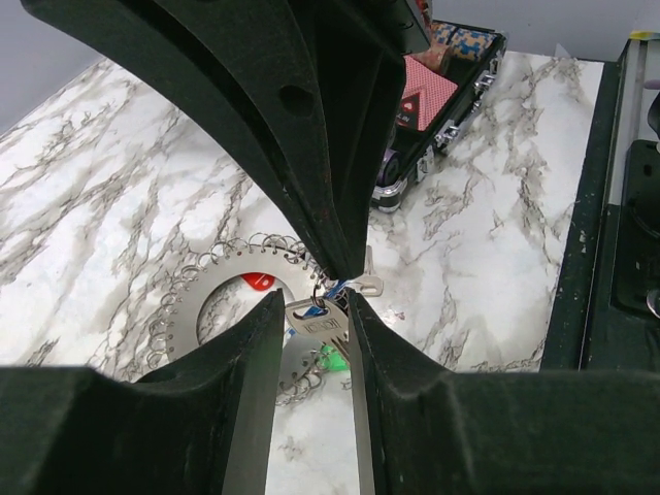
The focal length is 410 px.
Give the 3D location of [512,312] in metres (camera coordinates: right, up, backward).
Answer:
(0.143, -0.048, -0.320)

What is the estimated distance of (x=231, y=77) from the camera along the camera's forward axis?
0.315 ft

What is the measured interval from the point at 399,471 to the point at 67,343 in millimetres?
385

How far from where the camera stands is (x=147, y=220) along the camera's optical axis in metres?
0.424

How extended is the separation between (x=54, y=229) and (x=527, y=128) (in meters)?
0.527

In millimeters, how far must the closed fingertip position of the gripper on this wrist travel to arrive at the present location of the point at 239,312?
215

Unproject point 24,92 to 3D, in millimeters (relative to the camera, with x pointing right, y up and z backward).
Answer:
(-444, 230, -575)

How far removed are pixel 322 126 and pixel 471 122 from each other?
0.404 meters

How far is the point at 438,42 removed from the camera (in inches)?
18.71

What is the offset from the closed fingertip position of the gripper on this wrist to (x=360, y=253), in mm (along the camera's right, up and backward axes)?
(17, 18, -1)

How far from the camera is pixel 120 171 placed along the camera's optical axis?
0.475 meters

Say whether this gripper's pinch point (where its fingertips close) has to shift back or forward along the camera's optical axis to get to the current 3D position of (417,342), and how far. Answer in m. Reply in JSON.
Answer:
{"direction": "forward", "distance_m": 0.166}

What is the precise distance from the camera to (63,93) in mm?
596

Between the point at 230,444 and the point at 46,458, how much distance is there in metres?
0.043

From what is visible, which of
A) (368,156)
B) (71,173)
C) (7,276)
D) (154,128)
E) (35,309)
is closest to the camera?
(368,156)

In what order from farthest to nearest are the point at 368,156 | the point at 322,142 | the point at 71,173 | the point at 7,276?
the point at 71,173, the point at 7,276, the point at 368,156, the point at 322,142

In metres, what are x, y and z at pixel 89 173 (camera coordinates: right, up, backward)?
(-0.292, 0.094, -0.480)

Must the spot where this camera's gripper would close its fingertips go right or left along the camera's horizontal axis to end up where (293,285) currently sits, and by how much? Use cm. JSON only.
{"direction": "left", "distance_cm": 2.7}

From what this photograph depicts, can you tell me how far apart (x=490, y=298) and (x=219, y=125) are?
0.283 meters

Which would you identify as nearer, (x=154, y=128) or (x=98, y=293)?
(x=98, y=293)

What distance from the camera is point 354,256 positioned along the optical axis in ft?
0.478

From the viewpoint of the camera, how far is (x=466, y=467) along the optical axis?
0.029 meters

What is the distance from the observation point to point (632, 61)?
0.486 m

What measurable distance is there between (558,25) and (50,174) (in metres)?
0.681

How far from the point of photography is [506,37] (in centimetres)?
48.2

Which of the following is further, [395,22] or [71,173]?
[71,173]
